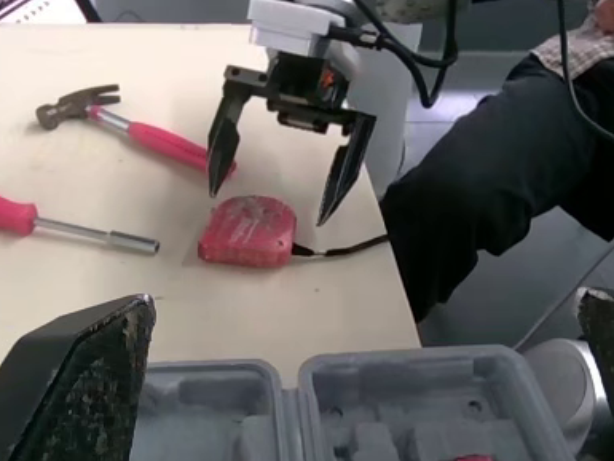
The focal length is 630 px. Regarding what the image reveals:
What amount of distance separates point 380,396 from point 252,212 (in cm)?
15.9

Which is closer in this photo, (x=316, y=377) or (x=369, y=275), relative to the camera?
(x=316, y=377)

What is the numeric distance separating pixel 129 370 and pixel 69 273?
1.005ft

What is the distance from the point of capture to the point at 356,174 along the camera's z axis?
1.299 ft

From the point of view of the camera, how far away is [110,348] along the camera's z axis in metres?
0.083

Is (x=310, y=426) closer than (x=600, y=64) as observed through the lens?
Yes

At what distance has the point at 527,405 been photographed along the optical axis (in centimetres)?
28.3

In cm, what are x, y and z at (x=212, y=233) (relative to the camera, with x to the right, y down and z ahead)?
(-5.9, 0.3, 39.1)

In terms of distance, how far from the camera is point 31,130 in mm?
506

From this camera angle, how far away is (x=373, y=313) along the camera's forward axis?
0.355 m

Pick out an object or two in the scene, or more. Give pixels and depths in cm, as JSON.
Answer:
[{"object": "seated person", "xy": [519, 150], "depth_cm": 86.8}]

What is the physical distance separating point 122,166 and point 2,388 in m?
0.419

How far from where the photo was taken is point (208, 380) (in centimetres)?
29.5

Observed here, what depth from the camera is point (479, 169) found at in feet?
2.803

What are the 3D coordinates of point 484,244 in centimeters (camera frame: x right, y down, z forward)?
(24.9, 2.1, 88.1)

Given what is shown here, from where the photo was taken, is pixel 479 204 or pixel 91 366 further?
pixel 479 204

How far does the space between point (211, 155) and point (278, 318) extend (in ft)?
0.414

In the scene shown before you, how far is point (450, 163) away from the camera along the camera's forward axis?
867mm
